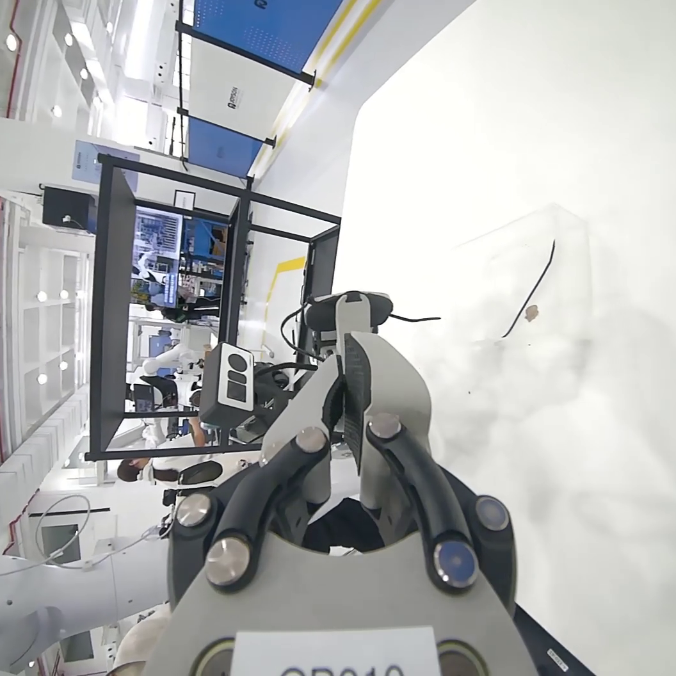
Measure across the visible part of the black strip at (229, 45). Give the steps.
Physical size: about 113.6 cm
Edge pixels: (176, 24), (314, 81)
Apparent size = sqrt((314 - 176)^2 + (81 - 24)^2) = 149 px
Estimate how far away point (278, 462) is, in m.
0.079
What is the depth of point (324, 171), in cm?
231.7
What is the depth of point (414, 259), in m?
0.408
